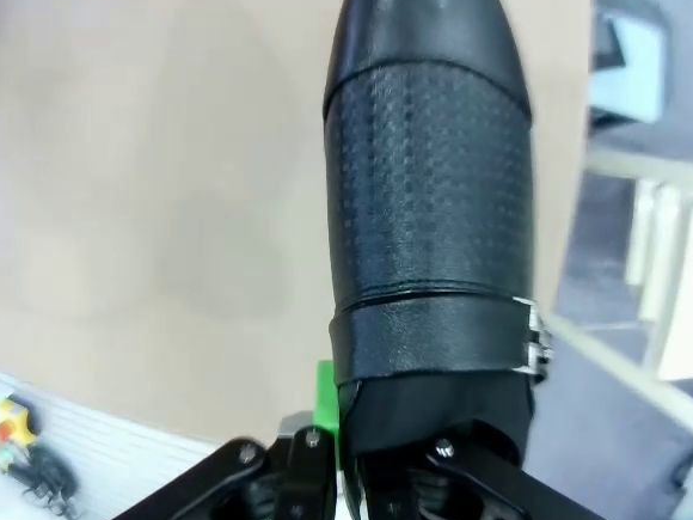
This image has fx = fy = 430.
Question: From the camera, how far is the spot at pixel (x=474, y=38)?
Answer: roughly 12.3 cm

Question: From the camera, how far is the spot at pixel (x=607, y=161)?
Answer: roughly 68.3 cm

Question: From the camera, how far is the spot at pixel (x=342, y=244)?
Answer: roughly 13.3 cm

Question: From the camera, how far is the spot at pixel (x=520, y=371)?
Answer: roughly 11.7 cm

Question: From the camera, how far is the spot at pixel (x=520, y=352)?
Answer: roughly 11.8 cm

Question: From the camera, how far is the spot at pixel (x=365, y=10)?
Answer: roughly 12.9 cm

